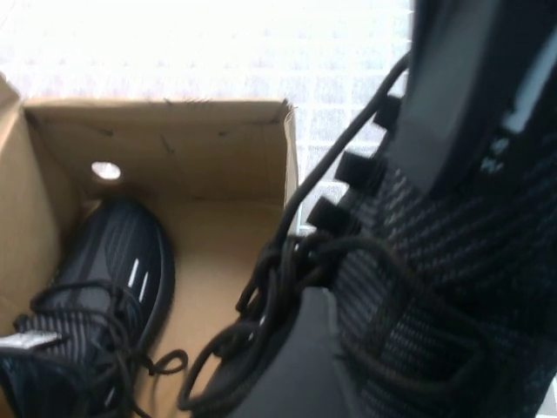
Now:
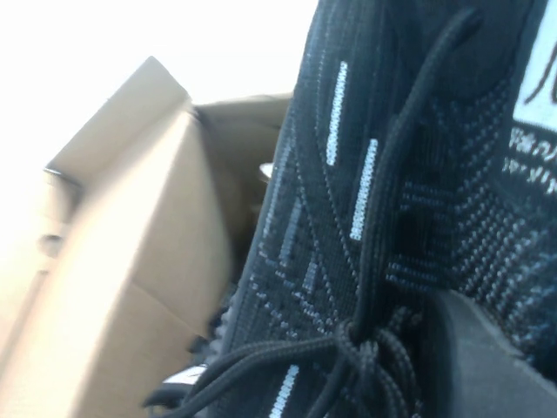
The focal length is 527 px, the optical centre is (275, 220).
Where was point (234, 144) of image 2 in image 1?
[63, 143]
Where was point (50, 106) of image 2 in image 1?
out of view
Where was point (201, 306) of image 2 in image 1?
[26, 290]
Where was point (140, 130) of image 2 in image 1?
out of view
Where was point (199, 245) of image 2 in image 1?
[25, 234]
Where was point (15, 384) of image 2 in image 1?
out of view
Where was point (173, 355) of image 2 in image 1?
out of view
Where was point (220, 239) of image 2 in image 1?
[48, 229]
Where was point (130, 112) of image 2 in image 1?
out of view
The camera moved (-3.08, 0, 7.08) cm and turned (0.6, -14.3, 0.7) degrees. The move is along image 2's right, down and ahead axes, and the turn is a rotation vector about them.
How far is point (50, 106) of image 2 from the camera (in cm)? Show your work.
Match in image 1: out of view, so can't triangulate
Depth ≈ 46.3 cm
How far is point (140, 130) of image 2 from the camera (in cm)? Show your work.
Match in image 1: out of view, so can't triangulate
Depth ≈ 41.7 cm
